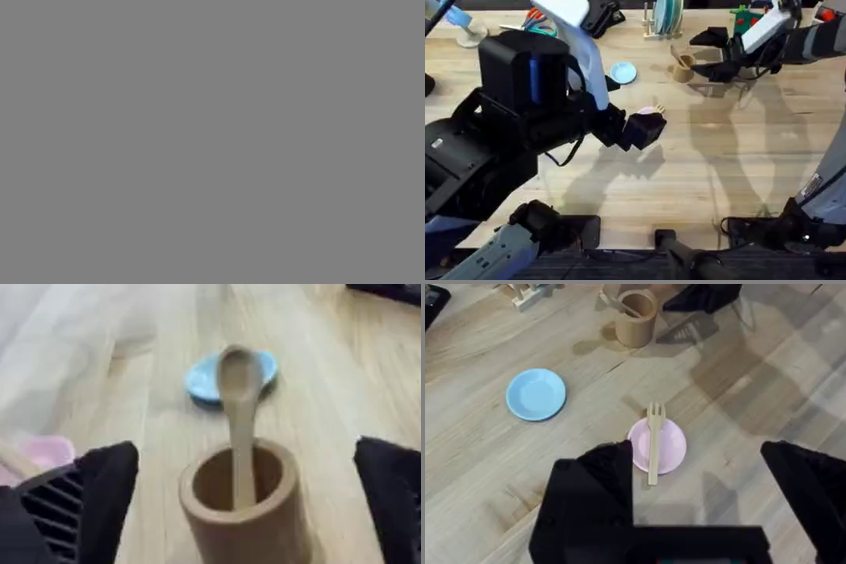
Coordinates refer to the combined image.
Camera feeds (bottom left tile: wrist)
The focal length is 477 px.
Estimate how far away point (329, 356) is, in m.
0.40
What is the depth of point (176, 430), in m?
0.36
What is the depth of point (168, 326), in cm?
51.5
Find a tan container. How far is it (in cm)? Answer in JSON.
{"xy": [243, 520], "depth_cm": 20.2}
